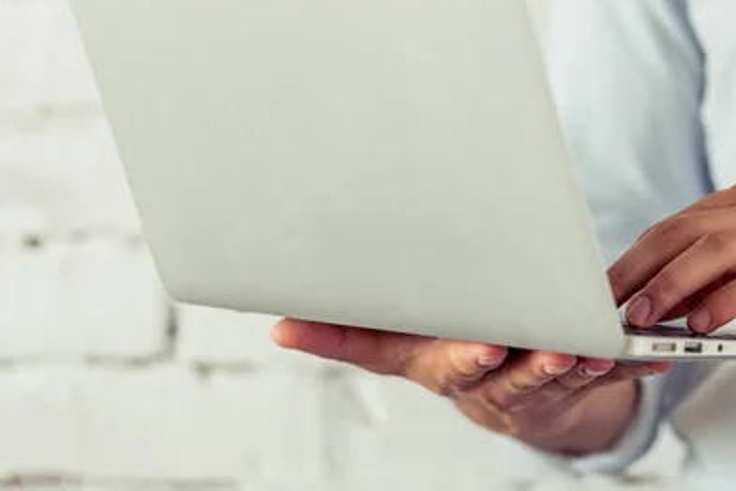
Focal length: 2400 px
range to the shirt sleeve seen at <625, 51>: 144.2 centimeters
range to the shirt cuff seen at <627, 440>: 143.4 centimeters
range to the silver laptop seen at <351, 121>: 105.0 centimeters
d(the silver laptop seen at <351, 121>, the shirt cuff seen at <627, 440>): 44.8 centimeters
